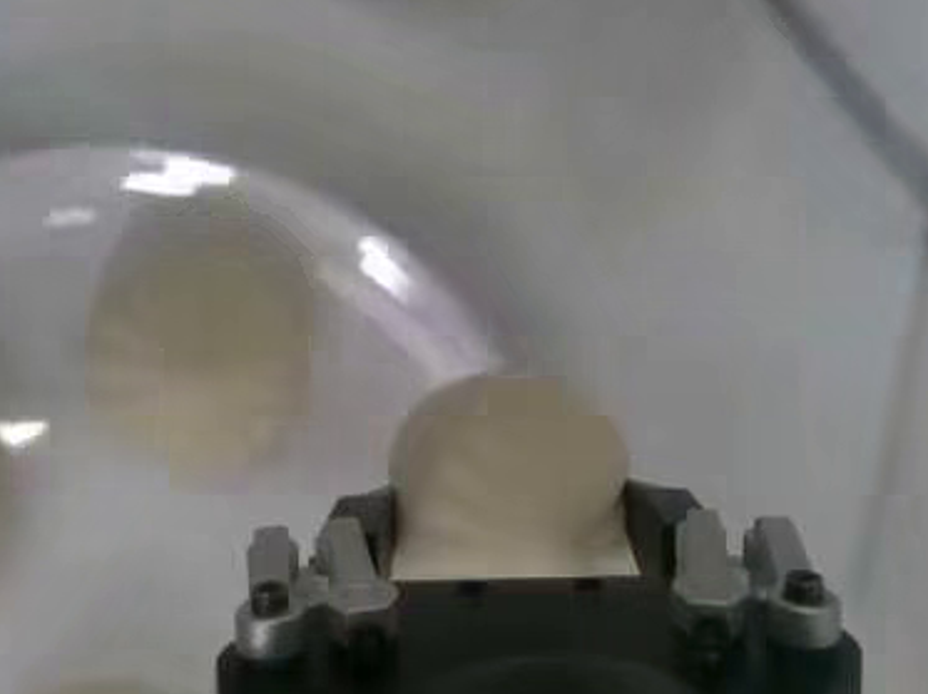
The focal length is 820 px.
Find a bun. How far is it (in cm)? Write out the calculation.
Pixel: (511, 463)
Edge pixels: (391, 478), (625, 473)
Size in the image = sqrt((625 - 391)^2 + (478 - 473)^2) = 234 px
Physical size: about 6.6 cm
Distance from the camera = focal length * physical size / size in the image = 820 * 6.6 / 234 = 23.1 cm
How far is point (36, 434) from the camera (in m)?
0.295
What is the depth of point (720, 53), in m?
0.390
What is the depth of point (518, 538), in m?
0.224
